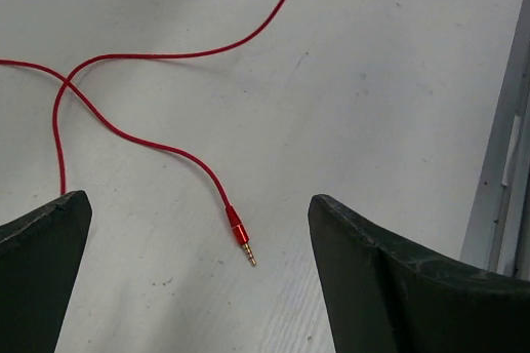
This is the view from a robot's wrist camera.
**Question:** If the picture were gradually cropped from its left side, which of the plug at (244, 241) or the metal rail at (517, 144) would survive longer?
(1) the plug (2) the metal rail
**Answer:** (2)

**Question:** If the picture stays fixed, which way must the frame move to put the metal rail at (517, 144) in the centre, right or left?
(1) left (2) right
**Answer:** (2)

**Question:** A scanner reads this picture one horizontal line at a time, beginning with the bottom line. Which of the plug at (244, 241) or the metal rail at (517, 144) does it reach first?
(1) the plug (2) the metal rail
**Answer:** (1)

